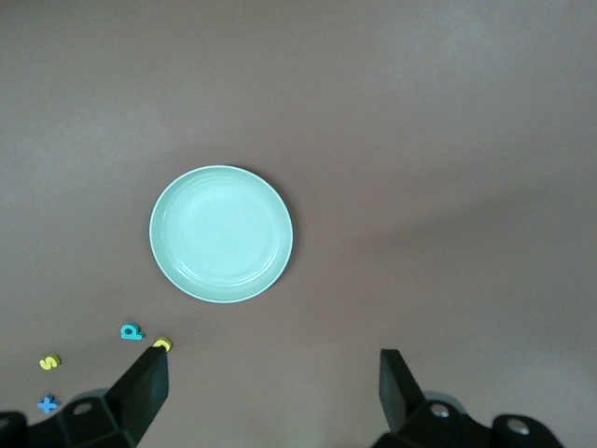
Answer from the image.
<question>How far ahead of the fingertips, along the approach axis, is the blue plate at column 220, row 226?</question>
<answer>0.36 m</answer>
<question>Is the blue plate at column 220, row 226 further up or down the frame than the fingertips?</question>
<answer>Up</answer>
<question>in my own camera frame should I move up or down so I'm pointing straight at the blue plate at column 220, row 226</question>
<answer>Up</answer>
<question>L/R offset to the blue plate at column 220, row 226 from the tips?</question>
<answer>Left 0.10 m</answer>
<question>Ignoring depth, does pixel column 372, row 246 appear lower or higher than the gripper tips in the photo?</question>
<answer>Higher</answer>
